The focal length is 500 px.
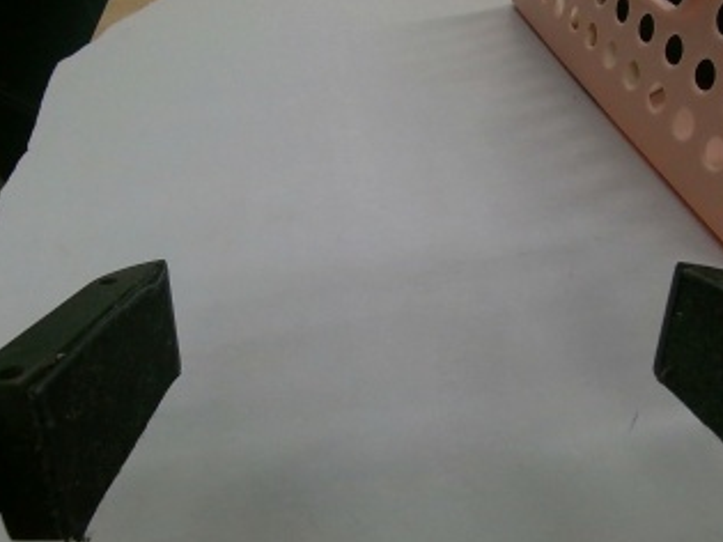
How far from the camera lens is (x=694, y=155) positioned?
0.16 metres

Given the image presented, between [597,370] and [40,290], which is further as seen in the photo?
[40,290]

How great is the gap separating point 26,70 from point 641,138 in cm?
134.5

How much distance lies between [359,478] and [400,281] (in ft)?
0.20

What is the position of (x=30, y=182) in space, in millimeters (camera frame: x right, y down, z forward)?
(-131, -35, 198)

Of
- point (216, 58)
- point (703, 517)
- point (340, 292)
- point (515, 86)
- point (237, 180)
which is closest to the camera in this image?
point (703, 517)

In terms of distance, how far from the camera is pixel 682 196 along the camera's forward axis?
0.16 m

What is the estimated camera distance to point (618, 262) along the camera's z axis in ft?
0.50

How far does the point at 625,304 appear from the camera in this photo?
0.14 m

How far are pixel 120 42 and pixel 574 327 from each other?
0.28m

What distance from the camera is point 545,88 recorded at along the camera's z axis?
21.8 centimetres

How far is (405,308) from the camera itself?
0.15 meters

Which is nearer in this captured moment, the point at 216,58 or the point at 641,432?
the point at 641,432

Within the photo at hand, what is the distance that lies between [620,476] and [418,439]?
4.6 cm

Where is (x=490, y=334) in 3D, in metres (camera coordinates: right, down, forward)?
(0.036, 0.018, 0.139)

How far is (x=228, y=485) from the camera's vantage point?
11.7 centimetres

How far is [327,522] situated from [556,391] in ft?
0.21

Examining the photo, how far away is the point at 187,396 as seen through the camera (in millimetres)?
133

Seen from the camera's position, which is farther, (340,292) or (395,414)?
(340,292)

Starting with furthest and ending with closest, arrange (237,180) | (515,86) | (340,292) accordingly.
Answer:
(515,86), (237,180), (340,292)

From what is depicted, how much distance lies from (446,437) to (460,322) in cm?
3.4

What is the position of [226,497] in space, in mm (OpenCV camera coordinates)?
(-31, 53, 116)

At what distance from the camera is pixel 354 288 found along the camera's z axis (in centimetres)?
15.3
